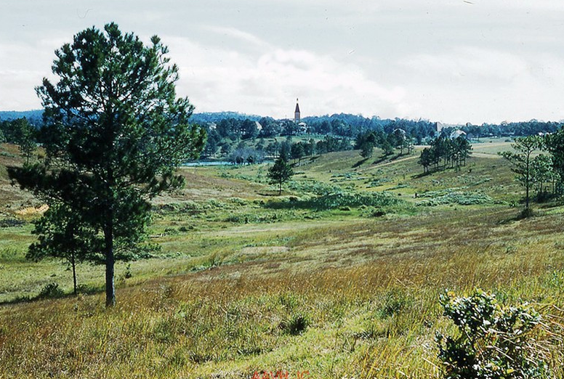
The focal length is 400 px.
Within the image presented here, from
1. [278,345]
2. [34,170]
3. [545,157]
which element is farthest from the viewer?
[545,157]

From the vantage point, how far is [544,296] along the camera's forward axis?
23.0 ft

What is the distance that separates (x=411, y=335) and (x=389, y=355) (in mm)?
1081

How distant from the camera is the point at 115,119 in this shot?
1631 centimetres

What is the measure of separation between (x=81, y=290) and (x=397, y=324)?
24148 millimetres

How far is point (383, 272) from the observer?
11.9 metres

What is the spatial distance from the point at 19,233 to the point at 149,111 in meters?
39.8

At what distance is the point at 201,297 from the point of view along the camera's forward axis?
454 inches

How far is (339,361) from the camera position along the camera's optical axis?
5469 mm

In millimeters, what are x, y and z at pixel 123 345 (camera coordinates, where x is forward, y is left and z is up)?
(7485, 3009, -2955)

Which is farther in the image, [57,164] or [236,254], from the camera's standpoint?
[236,254]

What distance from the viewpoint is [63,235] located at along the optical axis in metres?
22.6

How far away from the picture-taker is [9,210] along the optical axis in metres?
58.4

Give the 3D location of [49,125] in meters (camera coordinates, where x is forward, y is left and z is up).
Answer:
(16.30, 9.57, 2.65)

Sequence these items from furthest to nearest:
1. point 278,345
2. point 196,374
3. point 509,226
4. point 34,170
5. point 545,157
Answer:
point 545,157, point 509,226, point 34,170, point 278,345, point 196,374

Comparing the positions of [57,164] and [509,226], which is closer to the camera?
[57,164]

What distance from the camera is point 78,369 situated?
253 inches

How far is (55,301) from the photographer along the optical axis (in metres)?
19.1

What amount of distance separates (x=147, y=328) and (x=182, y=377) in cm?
327

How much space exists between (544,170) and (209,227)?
4736 cm

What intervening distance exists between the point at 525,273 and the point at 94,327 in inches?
399

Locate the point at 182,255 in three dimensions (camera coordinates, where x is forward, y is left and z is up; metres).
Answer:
(39.00, 9.79, -6.49)

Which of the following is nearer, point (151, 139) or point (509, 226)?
point (151, 139)
